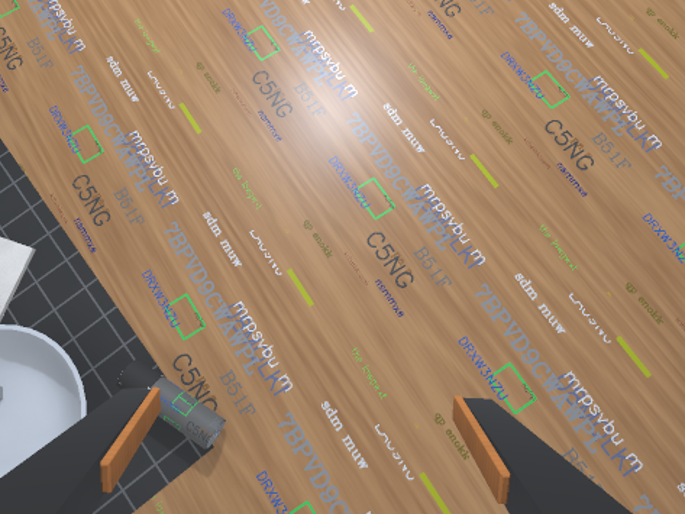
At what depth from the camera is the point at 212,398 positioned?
34.3cm

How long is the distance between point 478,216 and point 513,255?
0.035 meters

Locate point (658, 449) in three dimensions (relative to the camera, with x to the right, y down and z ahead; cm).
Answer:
(19.3, 11.8, 34.1)

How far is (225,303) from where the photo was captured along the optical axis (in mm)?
359

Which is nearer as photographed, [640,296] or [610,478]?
[610,478]

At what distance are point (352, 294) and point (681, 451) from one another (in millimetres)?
222

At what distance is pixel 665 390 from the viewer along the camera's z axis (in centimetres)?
35.0

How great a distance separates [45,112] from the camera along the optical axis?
0.395 m

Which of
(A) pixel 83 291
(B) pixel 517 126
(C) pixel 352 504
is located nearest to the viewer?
(C) pixel 352 504

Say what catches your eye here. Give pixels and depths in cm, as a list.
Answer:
- battery (174, 404): 32.1 cm

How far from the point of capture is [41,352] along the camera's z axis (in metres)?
0.334

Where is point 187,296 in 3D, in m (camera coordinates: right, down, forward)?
(-0.107, 0.027, 0.360)

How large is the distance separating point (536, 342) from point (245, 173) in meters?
0.230

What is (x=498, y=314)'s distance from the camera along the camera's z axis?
361 mm

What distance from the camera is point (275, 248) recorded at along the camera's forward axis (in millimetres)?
370

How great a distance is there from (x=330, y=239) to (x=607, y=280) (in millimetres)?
187

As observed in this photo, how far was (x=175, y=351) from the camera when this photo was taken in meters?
0.350

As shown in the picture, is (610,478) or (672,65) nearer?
(610,478)
